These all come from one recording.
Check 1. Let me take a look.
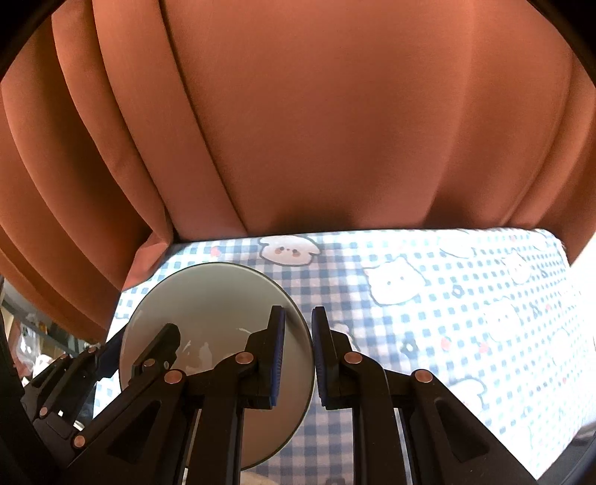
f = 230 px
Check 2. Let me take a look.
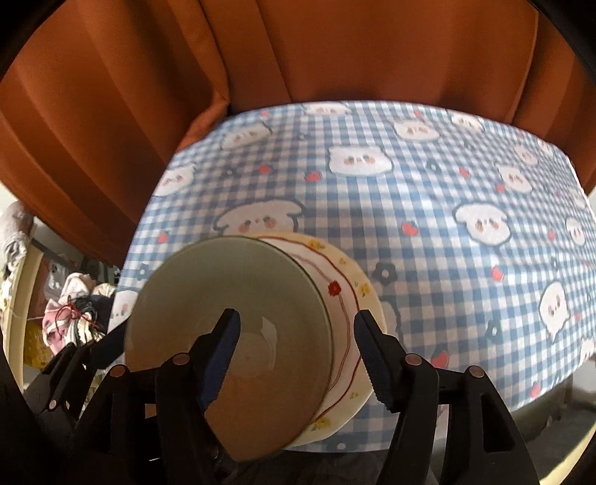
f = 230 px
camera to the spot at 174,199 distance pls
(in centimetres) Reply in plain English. The spot at 174,199 appears at a camera distance of 34.9 cm.
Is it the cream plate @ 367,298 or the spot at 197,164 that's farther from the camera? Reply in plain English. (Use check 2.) Of the cream plate @ 367,298 and the spot at 197,164, the one sitting further away is the spot at 197,164.
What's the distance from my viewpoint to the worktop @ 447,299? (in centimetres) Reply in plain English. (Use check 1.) The worktop @ 447,299 sits 31.4 cm from the camera.
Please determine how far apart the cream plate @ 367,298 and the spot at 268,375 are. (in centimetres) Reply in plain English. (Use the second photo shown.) As the crow flies, the cream plate @ 367,298 to the spot at 268,375 is 10.4 cm.
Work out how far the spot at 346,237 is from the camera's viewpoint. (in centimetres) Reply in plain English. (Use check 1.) The z-distance from the camera to the spot at 346,237 is 40.7 cm.
